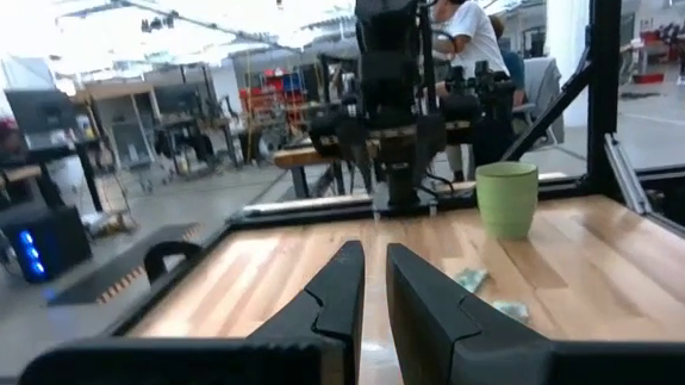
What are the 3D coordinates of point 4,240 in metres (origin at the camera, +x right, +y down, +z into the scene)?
(-2.786, 0.393, 3.149)

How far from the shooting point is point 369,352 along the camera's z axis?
1.247 ft

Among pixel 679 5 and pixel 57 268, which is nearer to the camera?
pixel 57 268

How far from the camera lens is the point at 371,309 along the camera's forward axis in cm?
46.5

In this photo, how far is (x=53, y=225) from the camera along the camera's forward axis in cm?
287.5

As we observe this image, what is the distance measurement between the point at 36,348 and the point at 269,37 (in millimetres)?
3953

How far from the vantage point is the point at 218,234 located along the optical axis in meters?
0.774

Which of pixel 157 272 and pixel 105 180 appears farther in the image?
pixel 105 180

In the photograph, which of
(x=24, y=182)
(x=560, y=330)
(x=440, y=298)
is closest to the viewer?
(x=440, y=298)

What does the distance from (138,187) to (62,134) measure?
1435 millimetres

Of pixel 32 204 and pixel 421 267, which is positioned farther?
pixel 32 204

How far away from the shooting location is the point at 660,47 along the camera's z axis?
14.439 ft

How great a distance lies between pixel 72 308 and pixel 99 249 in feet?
3.681

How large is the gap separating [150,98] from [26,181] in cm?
187.7

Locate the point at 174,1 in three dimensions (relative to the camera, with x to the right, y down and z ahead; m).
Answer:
(-2.006, -2.278, 4.604)

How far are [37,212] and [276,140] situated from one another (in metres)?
2.553

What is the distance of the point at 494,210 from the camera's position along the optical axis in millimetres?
580

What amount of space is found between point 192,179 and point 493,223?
5.177 m

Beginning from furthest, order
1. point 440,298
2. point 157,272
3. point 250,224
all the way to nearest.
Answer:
point 250,224
point 157,272
point 440,298

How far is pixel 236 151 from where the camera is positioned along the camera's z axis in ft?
16.544

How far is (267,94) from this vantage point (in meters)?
4.707

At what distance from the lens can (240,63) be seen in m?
4.817

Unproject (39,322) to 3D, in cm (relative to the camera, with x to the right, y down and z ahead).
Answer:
(-177.1, 76.1, 223.3)
